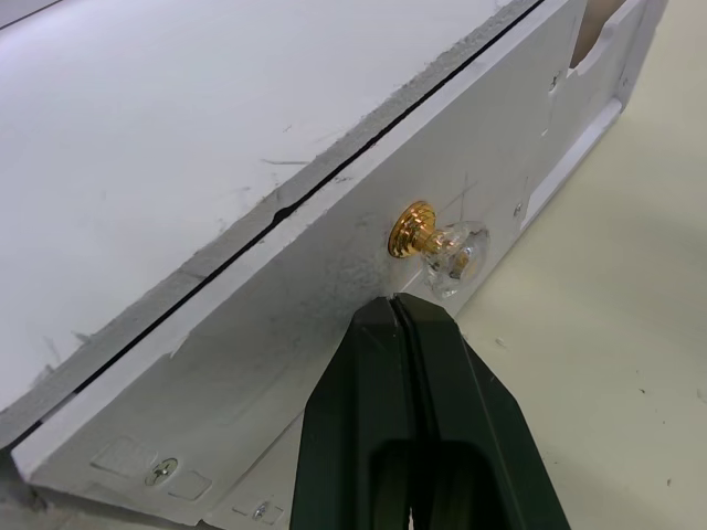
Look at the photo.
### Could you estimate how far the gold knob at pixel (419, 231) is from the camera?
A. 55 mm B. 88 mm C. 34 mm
B

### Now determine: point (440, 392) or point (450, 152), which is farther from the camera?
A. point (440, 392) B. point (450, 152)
B

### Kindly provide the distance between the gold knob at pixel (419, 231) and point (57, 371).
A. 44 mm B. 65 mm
B

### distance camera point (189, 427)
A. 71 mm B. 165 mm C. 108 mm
A

